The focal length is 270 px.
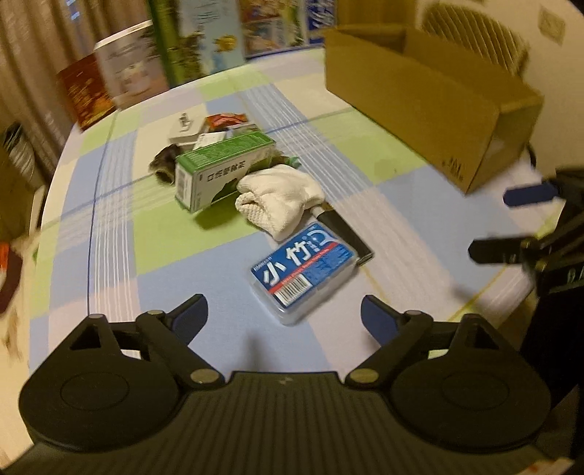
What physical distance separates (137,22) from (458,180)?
156.0cm

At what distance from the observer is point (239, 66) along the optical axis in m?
0.594

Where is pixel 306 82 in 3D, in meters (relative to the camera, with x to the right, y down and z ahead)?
(0.043, -0.311, 0.507)

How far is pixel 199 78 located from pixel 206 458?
0.705 m

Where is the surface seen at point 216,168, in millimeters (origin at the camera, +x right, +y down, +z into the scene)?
(-67, -61, 256)

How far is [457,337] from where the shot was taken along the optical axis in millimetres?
70

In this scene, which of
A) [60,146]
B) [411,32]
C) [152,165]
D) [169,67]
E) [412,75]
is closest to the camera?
[412,75]

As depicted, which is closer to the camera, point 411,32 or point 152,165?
point 152,165

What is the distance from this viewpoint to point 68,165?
42.0 centimetres

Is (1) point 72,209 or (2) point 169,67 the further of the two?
(2) point 169,67

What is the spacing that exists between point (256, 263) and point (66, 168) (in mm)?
485

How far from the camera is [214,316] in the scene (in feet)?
0.768

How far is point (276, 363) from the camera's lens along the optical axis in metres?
0.205

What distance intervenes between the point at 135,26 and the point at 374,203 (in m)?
0.639

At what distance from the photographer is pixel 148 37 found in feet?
1.404

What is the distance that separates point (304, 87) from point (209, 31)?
0.909ft

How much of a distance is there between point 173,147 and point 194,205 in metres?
0.143

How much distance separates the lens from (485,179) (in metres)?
0.294

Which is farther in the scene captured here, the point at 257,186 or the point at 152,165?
the point at 152,165

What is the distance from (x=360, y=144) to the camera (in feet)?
1.207

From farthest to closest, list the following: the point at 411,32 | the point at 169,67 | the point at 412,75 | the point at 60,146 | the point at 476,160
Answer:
the point at 60,146
the point at 169,67
the point at 411,32
the point at 412,75
the point at 476,160

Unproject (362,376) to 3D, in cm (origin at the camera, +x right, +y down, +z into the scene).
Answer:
(2.0, 3.7, 6.0)

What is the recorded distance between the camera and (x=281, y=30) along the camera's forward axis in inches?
22.89
